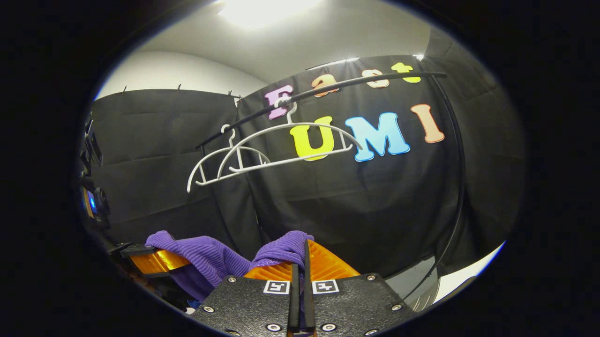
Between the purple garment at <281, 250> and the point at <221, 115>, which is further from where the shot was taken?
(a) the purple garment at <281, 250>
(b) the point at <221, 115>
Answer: b
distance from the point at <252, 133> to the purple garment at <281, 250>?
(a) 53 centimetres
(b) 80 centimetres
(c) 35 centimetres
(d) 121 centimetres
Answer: d
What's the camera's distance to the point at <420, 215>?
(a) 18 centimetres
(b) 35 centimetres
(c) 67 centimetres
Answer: c
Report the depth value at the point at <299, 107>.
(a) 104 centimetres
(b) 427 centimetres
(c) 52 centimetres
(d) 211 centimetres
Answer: a
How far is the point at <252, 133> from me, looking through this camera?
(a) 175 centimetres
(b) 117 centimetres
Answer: b
